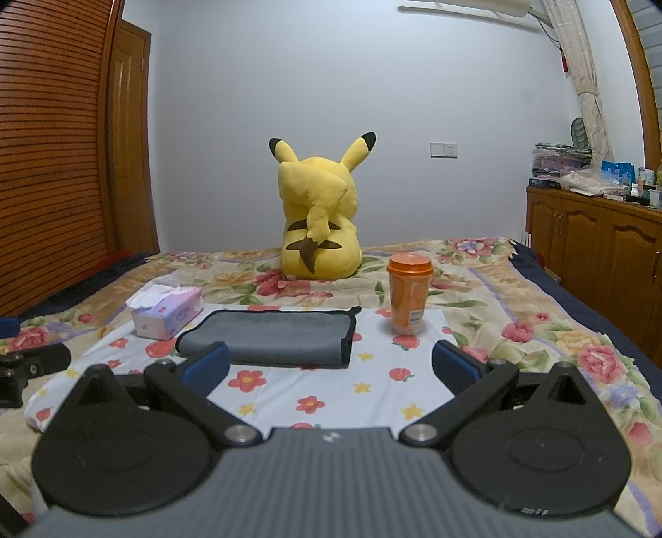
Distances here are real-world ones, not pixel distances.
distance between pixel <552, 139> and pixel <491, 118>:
48 centimeters
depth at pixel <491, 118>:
154 centimeters
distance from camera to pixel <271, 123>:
168 centimeters
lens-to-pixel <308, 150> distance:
172 centimeters
